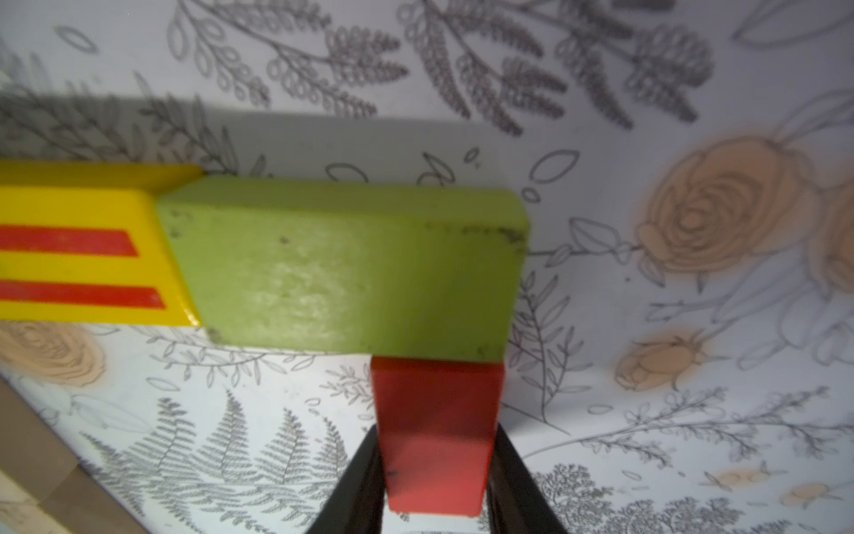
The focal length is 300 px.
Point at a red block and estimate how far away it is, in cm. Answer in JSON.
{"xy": [437, 401], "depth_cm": 7.1}
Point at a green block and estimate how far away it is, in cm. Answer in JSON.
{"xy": [318, 265], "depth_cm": 5.4}
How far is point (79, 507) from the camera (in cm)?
12.1
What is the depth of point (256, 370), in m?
0.093
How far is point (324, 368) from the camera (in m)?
0.091
